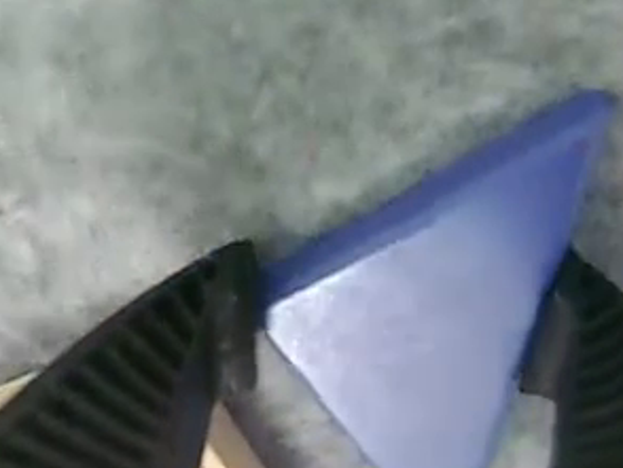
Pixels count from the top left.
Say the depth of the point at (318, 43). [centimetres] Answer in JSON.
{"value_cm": 11.6}

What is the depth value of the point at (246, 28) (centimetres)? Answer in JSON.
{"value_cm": 11.5}

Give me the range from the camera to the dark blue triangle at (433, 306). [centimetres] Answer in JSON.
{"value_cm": 12.3}

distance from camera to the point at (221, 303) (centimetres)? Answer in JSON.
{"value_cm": 11.5}

